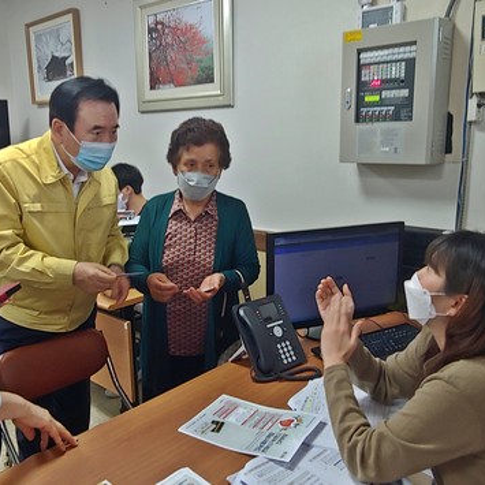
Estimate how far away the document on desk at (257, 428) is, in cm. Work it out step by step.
Opposite edges: (178, 431), (319, 417)
Physical size across the line of sight ≈ 33.7 cm
Apparent size = √((319 - 178)² + (431 - 417)²) = 142 px
Focal length ≈ 520 px
Distance from the camera = focal length · physical size / apparent size = 520 · 33.7 / 142 = 123.4 cm
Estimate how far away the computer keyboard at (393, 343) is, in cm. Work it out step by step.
Opposite edges: (363, 345), (419, 329)
Physical size across the line of sight ≈ 19.5 cm
Apparent size = √((419 - 363)² + (345 - 329)²) = 58 px
Distance from the camera = focal length · physical size / apparent size = 520 · 19.5 / 58 = 174.8 cm
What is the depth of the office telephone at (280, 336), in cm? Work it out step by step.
Opposite edges: (246, 289), (275, 381)
Physical size across the line of sight ≈ 27.6 cm
Apparent size = √((275 - 246)² + (381 - 289)²) = 96 px
Distance from the camera = focal length · physical size / apparent size = 520 · 27.6 / 96 = 149.5 cm
